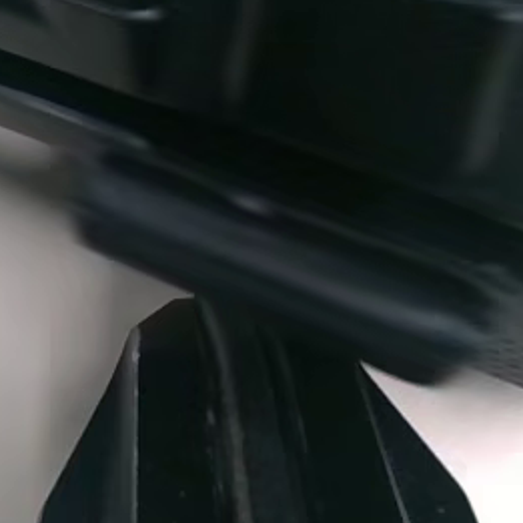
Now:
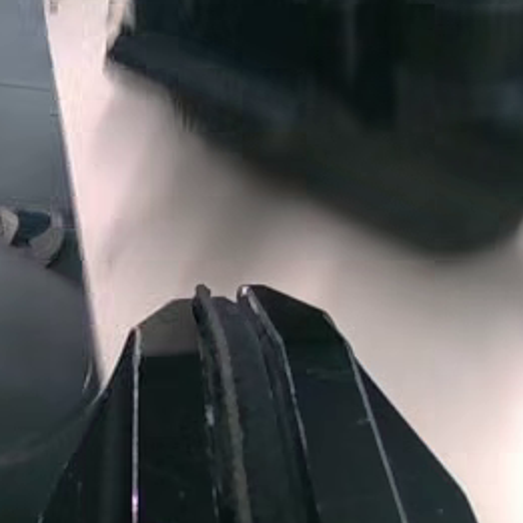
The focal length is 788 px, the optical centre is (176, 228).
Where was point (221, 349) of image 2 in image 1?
on the gripper
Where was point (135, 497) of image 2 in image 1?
on the gripper
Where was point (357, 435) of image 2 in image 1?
on the gripper
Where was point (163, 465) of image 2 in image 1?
on the gripper
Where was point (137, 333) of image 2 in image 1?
on the gripper
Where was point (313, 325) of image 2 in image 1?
on the gripper
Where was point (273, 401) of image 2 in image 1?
on the gripper
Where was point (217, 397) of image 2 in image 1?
on the gripper
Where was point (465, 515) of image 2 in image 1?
on the gripper
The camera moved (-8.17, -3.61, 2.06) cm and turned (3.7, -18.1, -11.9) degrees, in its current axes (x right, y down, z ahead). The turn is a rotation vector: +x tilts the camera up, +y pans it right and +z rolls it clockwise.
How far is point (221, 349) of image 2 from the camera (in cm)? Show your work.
Same point in image 1: it moves with the camera, so can't triangulate
Depth ≈ 7.4 cm
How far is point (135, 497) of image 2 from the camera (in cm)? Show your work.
Same point in image 1: it moves with the camera, so can't triangulate
Depth ≈ 6.0 cm
